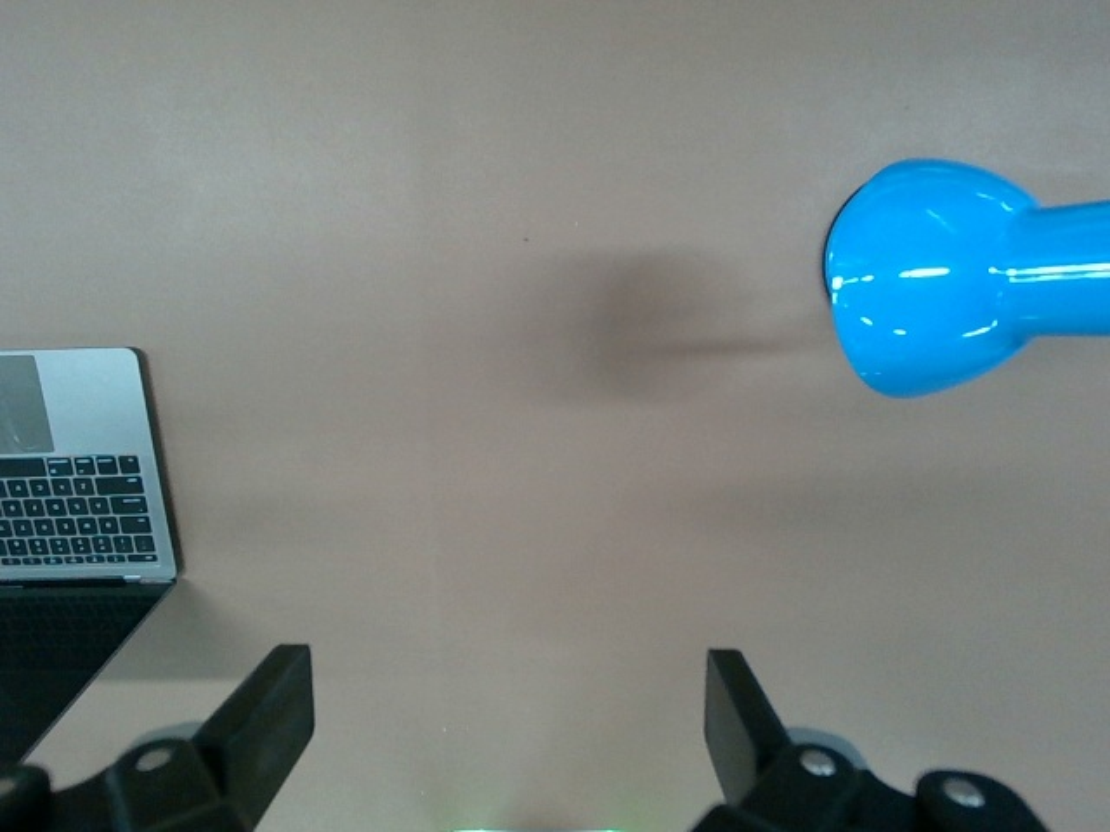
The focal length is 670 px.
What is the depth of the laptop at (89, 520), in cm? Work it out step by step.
Physical size ≈ 26.4 cm
Edge pixels: (89, 349), (89, 682)
Size in the image = 682 − 349 = 333 px
Distance from the camera = focal length × physical size / size in the image = 670 × 26.4 / 333 = 53.1 cm
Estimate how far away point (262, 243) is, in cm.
54.1
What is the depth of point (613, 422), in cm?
57.7
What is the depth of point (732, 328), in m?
0.560
